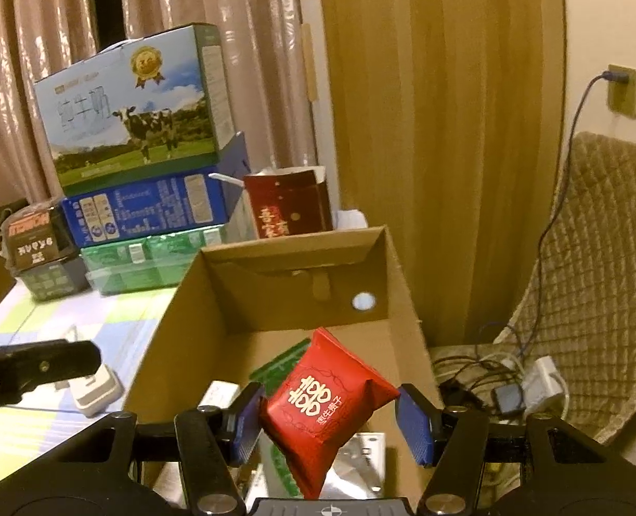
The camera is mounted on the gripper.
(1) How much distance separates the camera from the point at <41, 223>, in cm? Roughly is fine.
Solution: 51 cm.
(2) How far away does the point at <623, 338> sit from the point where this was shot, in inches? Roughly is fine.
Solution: 18 in.
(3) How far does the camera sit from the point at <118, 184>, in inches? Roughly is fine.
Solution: 19 in.
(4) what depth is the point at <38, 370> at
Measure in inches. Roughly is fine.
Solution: 5 in.
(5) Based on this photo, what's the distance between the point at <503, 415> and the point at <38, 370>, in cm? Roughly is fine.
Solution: 69 cm.
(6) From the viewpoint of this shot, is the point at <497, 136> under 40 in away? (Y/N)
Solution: Y.
